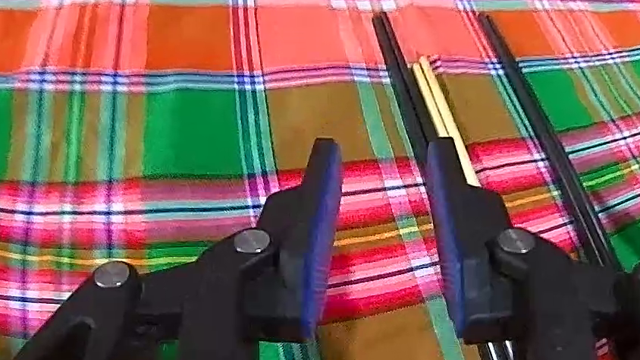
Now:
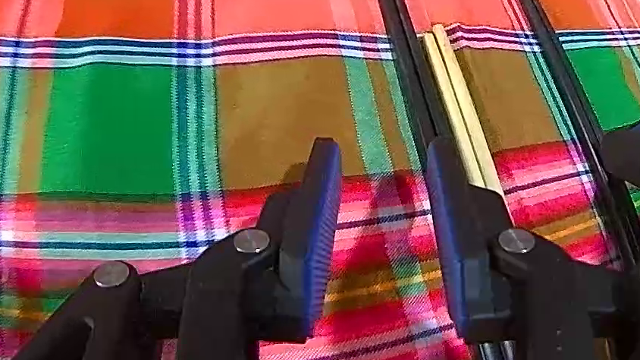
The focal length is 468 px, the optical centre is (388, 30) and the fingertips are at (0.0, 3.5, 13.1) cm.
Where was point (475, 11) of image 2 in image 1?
[451, 46]
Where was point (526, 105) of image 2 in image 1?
[492, 113]
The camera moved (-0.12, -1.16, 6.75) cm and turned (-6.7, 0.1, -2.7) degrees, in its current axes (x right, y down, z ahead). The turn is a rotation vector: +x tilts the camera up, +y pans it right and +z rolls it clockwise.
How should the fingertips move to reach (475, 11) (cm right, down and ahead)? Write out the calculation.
Match in image 1: (451, 46)
Lens distortion: small
Without the rotation = (451, 46) rotated by (6.7, -0.1, 2.7) degrees = (451, -6)
Shift in x = 451 - 475 = -24 px
Pixels from centre = 451 - 388 = 63 px
Depth = (focal length * move right - pixels from centre * move ahead) / shift = (468 * (-0.12) - 63 * 6.75) / (-24) = (-56.16 - 425.25) / (-24) = -481.41 / (-24) = 20.1 cm
Right of the camera = (x - centre x) * depth / focal length = (475 - 388) * 20.1 / 468 = 3.7 cm
Down from the camera = (y - centre y) * depth / focal length = (11 - 30) * 20.1 / 468 = -0.8 cm
Offset = (right, down, depth) - fingertips = (3.7, -0.8, 20.1) - (0.0, 3.5, 13.1) = (3.7, -4.3, 7.0) cm
Between the fingers? no
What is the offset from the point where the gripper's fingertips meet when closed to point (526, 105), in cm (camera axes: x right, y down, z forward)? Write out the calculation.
Match in image 1: (492, 113)
Lens distortion: small
Without the rotation = (492, 113) rotated by (6.7, -0.1, 2.7) degrees = (487, 62)
Shift in y = 62 - 105 = -43 px
Pixels from centre = 62 - 30 = 32 px
Depth = (focal length * move down - pixels from centre * move ahead) / shift = (468 * (-1.16) - 32 * 6.75) / (-43) = (-542.88 - 216) / (-43) = -758.88 / (-43) = 17.6 cm
Right of the camera: about 5.4 cm
Down from the camera: about 3.0 cm
Offset = (right, down, depth) - fingertips = (5.4, 3.0, 17.6) - (0.0, 3.5, 13.1) = (5.4, -0.5, 4.5) cm
Between the fingers? no
